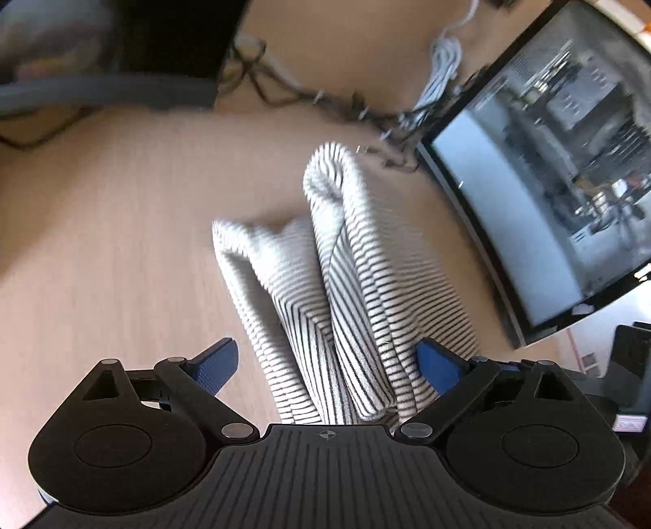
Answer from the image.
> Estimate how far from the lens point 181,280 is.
194 mm
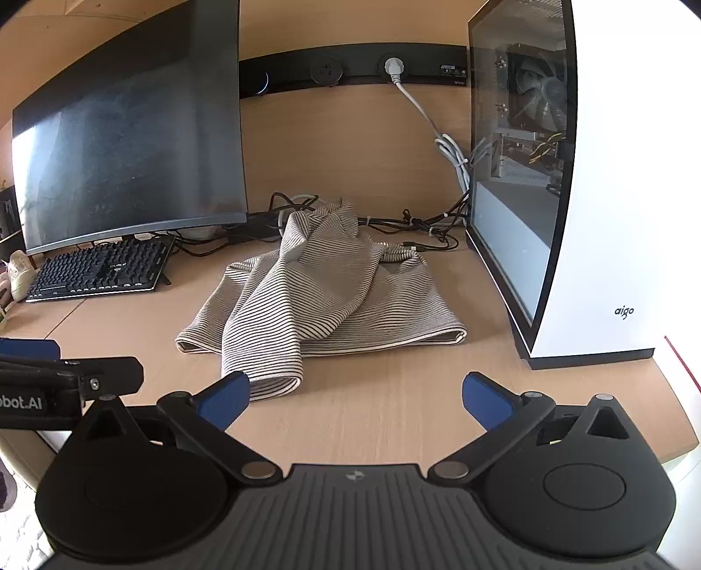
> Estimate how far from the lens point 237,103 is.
408 mm
